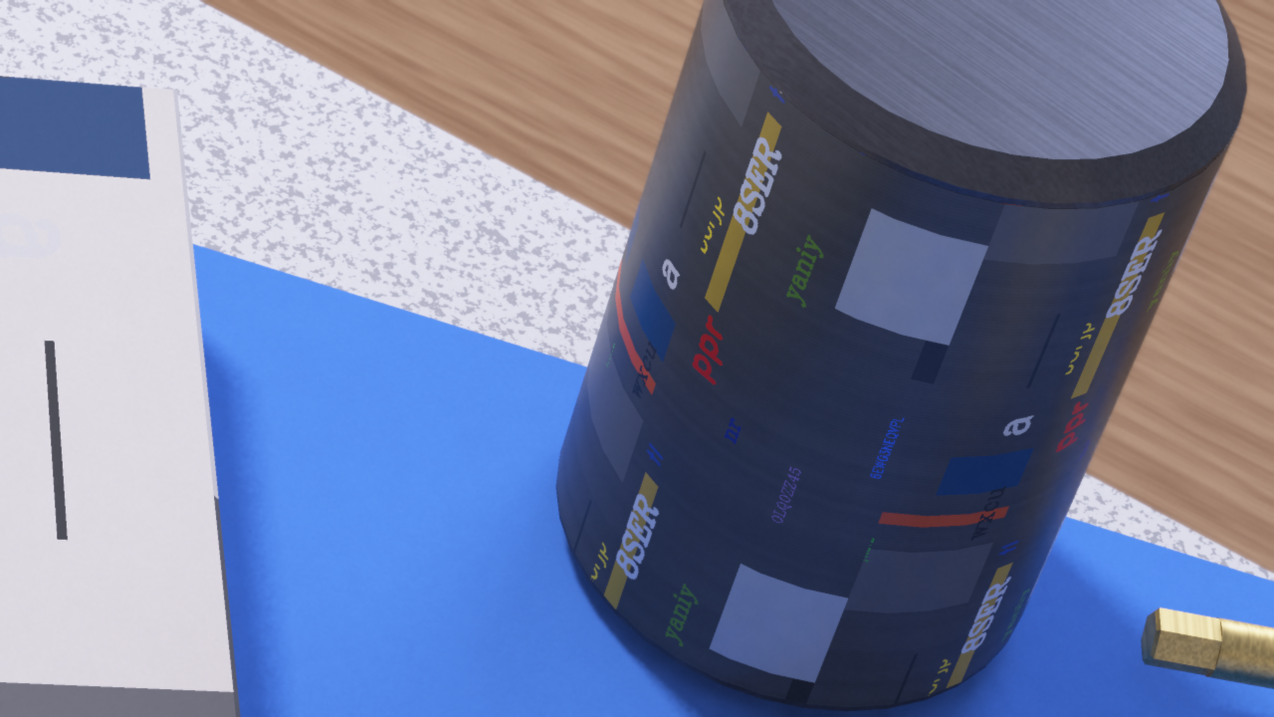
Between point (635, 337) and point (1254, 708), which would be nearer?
point (635, 337)

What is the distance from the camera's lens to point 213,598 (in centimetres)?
55.8

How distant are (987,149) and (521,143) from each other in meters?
1.258

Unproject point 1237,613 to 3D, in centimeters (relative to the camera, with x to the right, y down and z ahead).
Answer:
(9.3, 4.0, 65.6)

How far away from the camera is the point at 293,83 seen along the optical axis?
2.276 feet

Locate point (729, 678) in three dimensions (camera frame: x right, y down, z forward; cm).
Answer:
(1.3, 4.6, 61.3)

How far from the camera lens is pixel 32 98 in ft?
2.030

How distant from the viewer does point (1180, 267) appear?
6.046ft

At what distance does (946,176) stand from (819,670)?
0.094 metres

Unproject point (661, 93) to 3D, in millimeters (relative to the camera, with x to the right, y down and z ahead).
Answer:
(11, -116, 1844)

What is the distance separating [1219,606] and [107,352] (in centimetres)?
18.3

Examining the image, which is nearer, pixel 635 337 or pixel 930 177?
pixel 930 177

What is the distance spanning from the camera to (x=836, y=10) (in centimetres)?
55.9

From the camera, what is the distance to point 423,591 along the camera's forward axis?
0.620m

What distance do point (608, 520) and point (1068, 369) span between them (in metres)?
0.077

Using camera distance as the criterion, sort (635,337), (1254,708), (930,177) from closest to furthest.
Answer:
1. (930,177)
2. (635,337)
3. (1254,708)

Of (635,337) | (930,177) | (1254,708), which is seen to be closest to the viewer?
(930,177)

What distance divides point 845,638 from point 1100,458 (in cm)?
115.0

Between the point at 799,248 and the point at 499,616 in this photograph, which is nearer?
the point at 799,248

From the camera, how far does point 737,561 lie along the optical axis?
599 mm

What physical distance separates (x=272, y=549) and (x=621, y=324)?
0.063 metres

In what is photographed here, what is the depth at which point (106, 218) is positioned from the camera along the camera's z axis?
0.604 metres

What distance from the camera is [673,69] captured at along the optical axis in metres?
1.858
